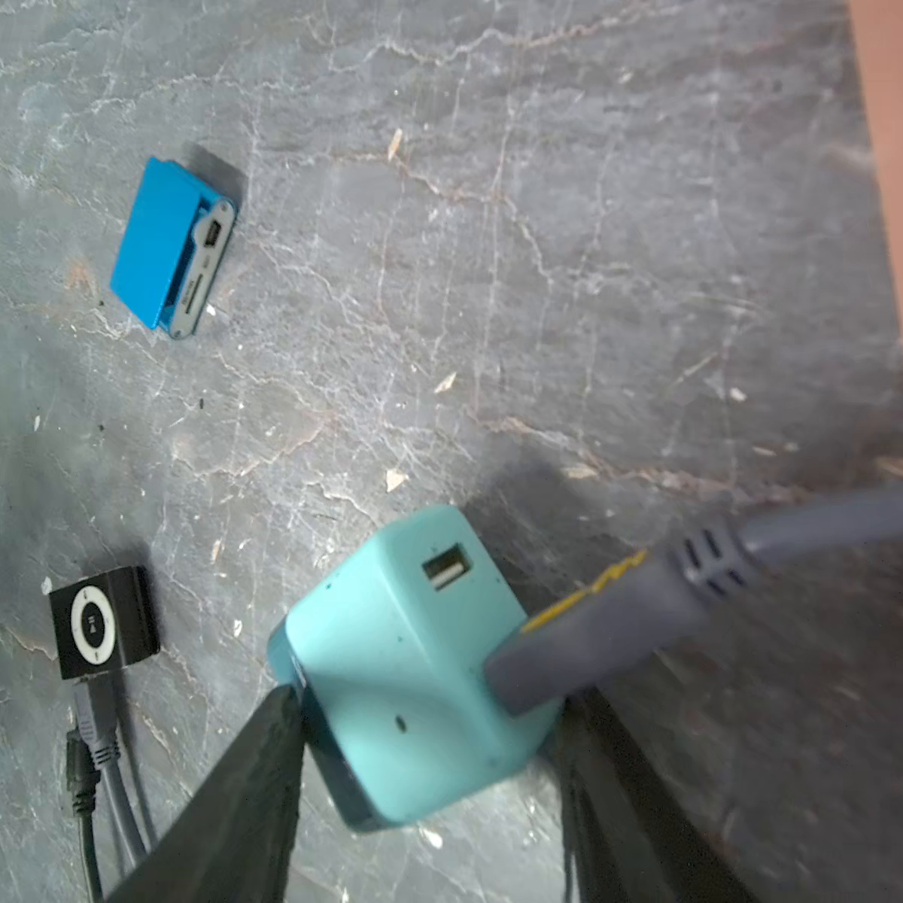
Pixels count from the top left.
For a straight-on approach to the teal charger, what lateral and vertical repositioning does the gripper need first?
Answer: Left by 7 millimetres, up by 20 millimetres.
